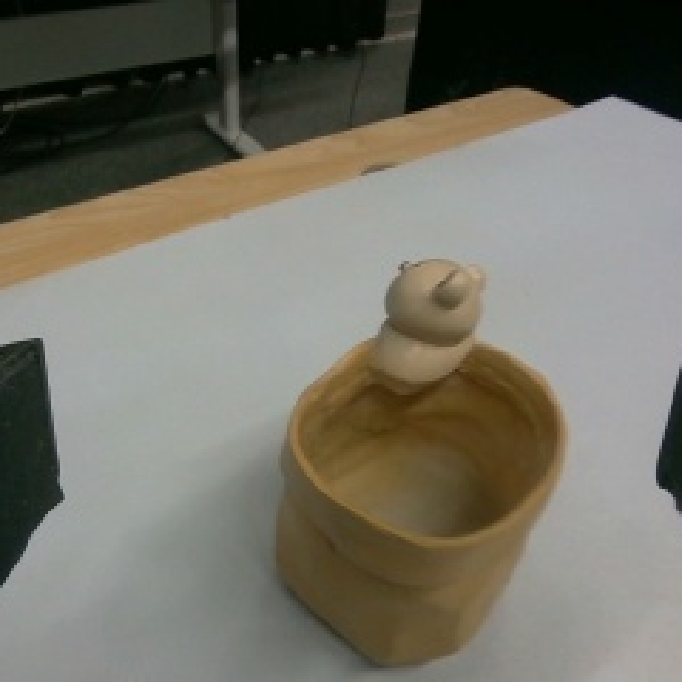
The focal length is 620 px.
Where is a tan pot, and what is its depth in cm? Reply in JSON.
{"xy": [421, 473], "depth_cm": 22.8}
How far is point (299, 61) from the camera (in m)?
2.354
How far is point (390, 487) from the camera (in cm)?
23.0
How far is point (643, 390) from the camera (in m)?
0.286
